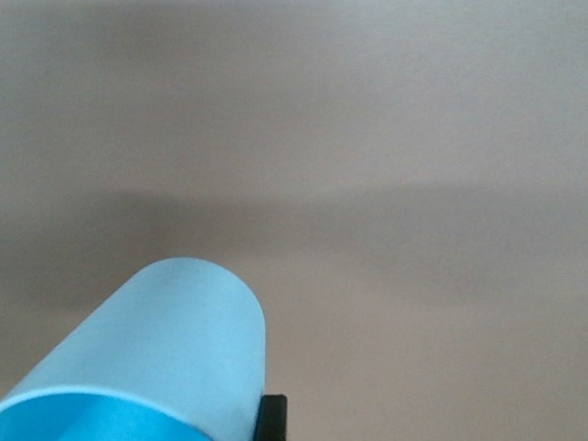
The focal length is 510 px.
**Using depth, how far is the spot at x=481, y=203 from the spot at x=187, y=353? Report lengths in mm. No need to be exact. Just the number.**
212

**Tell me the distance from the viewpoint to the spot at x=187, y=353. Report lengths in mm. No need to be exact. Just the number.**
141

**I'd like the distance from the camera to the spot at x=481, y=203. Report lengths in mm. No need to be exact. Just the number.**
295

